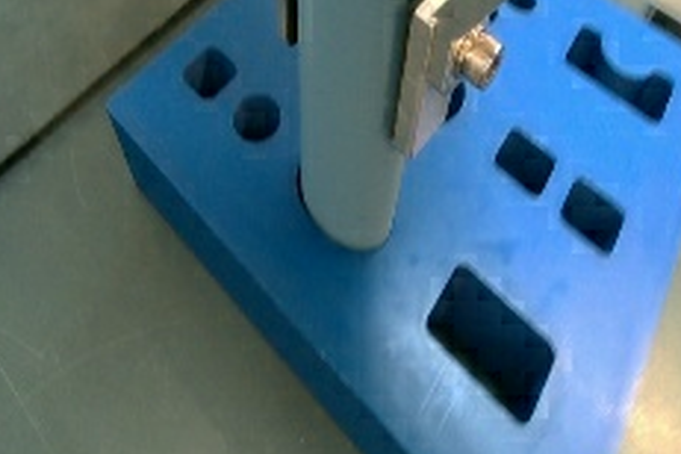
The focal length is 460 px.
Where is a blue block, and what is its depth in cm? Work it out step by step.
Pixel: (561, 196)
Endpoints: (289, 364), (670, 39)
Size in pixels = √((670 − 289)² + (364 − 39)²) = 501 px
True size ≈ 24.4 cm
Distance = focal length × true size / size in pixels = 460 × 24.4 / 501 = 22.4 cm
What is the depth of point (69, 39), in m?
0.272
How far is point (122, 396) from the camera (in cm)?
20.6
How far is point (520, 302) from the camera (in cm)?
18.1
